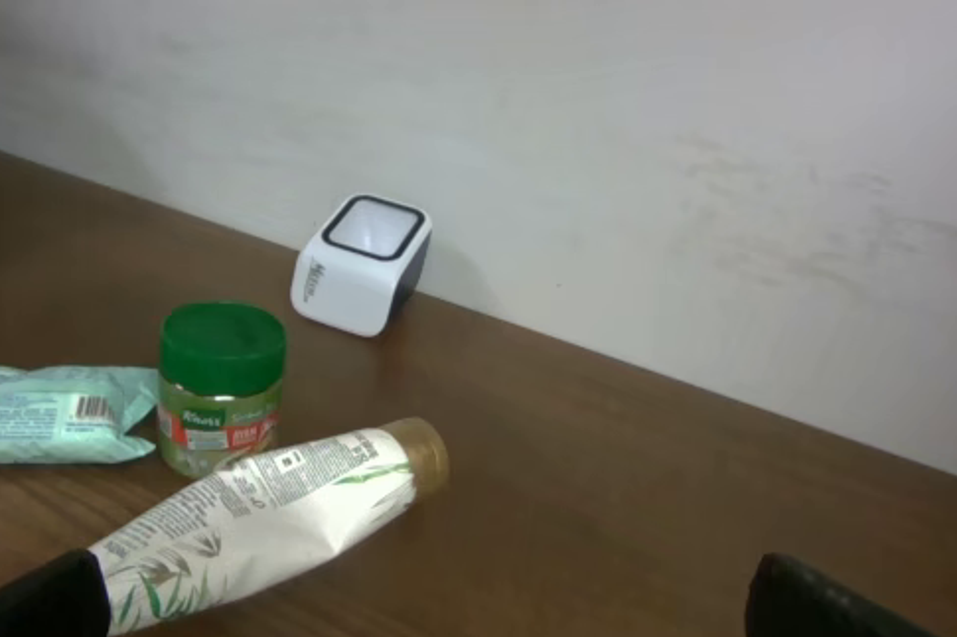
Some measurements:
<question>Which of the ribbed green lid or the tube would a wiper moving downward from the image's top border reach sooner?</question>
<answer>the ribbed green lid</answer>
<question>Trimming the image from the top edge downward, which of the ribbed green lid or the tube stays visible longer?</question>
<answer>the tube</answer>
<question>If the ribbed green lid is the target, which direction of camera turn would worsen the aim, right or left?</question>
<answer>right</answer>
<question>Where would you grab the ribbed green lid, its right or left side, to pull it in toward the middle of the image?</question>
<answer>right</answer>
